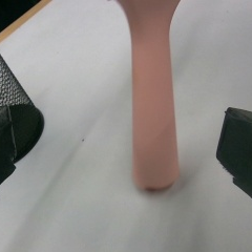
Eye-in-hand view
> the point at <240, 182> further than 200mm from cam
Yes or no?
No.
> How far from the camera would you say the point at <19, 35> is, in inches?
Approx. 15.9in.
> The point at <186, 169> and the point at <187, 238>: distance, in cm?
Approx. 4.5cm.
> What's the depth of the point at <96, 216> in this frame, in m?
Approx. 0.149m.
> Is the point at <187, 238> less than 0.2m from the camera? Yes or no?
Yes.
